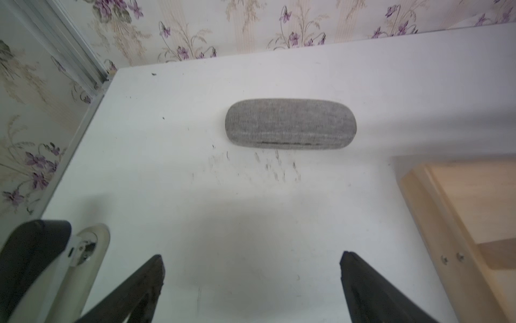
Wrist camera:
Give the distance from the end effector fingertips to the grey fabric case at 290,123.
15 cm

